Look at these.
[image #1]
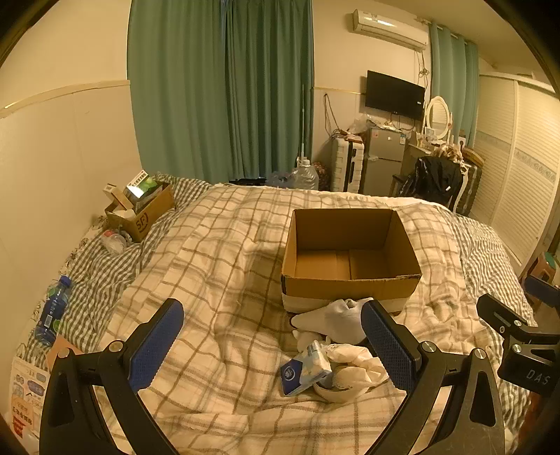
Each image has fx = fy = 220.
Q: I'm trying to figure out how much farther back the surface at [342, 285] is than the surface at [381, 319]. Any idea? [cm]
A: With the surface at [381, 319] set to zero depth, the surface at [342, 285] sits at 18.2 cm.
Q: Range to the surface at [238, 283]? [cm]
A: The surface at [238, 283] lies at roughly 37.6 cm from the camera.
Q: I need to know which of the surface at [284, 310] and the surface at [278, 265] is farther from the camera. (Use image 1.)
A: Of the surface at [284, 310] and the surface at [278, 265], the more remote from the camera is the surface at [278, 265].
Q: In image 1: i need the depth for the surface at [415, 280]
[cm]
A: The surface at [415, 280] is at a depth of 24.8 cm.
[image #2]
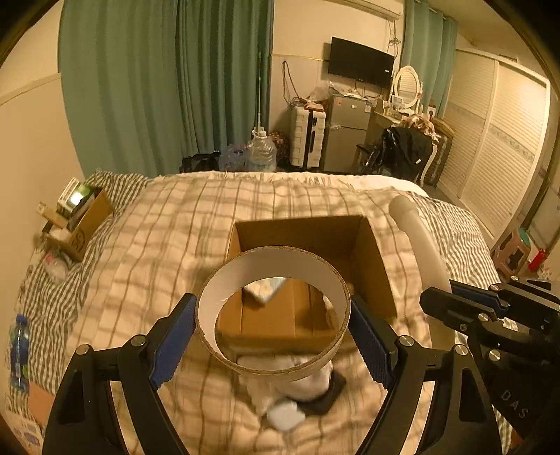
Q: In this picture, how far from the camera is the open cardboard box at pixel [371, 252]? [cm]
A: The distance between the camera and the open cardboard box at pixel [371, 252] comes out to 30.5 cm.
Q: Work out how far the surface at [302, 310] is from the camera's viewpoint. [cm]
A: The scene depth at the surface at [302, 310] is 33.3 cm.
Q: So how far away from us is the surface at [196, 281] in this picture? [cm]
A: Relative to the camera, the surface at [196, 281] sits at a depth of 35.8 cm.
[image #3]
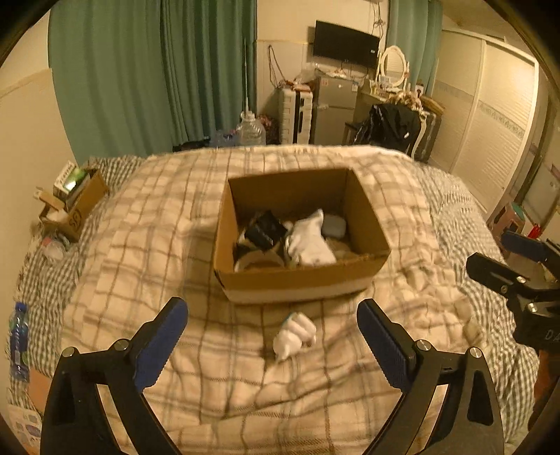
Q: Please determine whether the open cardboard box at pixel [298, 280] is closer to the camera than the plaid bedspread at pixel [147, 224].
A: Yes.
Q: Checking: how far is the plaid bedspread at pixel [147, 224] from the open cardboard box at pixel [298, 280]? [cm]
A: A straight line from the plaid bedspread at pixel [147, 224] to the open cardboard box at pixel [298, 280] would be 32.3 cm long.
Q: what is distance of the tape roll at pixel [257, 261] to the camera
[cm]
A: In this image, the depth of the tape roll at pixel [257, 261] is roughly 33.4 cm.
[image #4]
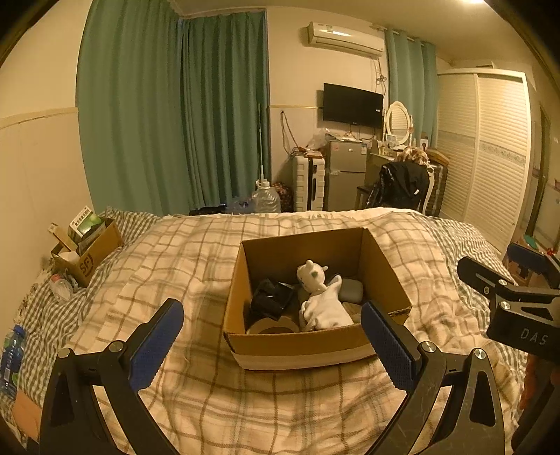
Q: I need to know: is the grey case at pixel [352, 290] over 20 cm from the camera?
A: Yes.
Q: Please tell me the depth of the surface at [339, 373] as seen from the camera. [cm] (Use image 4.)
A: In camera coordinates, the surface at [339, 373] has a depth of 23.7 cm.
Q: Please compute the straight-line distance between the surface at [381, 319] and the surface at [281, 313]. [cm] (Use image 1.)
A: The straight-line distance between the surface at [381, 319] and the surface at [281, 313] is 27.1 cm.
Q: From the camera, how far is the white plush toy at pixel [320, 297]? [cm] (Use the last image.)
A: The scene depth at the white plush toy at pixel [320, 297] is 29.2 cm.
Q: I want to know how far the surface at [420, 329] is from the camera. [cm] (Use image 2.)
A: The depth of the surface at [420, 329] is 29.3 cm.
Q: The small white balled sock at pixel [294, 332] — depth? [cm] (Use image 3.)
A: The depth of the small white balled sock at pixel [294, 332] is 25.4 cm.
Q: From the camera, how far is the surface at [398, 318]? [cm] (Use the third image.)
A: Relative to the camera, the surface at [398, 318] sits at a depth of 27.2 cm.
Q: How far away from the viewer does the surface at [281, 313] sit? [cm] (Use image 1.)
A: The photo places the surface at [281, 313] at a depth of 33.6 cm.
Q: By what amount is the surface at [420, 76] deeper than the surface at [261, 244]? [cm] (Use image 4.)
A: Depth-wise, the surface at [420, 76] exceeds the surface at [261, 244] by 106.9 cm.
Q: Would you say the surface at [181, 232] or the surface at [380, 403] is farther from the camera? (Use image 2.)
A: Comparing the surface at [181, 232] with the surface at [380, 403], the object at greater depth is the surface at [181, 232].
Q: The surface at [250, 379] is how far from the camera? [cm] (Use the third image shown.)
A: The estimated depth of the surface at [250, 379] from the camera is 23.0 cm.
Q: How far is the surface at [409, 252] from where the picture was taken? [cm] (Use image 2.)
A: The estimated depth of the surface at [409, 252] from the camera is 41.0 cm.
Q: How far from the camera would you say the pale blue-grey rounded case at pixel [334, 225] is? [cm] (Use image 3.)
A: The depth of the pale blue-grey rounded case at pixel [334, 225] is 37.5 cm.
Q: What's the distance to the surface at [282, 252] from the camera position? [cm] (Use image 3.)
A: The range from the camera to the surface at [282, 252] is 33.0 cm.
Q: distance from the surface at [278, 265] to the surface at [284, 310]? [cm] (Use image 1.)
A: distance from the surface at [278, 265] to the surface at [284, 310] is roughly 10.0 cm
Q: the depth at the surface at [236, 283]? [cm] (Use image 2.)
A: The distance between the camera and the surface at [236, 283] comes out to 13.1 cm.
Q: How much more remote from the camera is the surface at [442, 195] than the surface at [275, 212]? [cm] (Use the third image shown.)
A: Relative to the surface at [275, 212], the surface at [442, 195] is further back by 6.3 cm.
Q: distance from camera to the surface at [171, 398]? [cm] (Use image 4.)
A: Looking through the camera, the surface at [171, 398] is about 19.2 cm away.
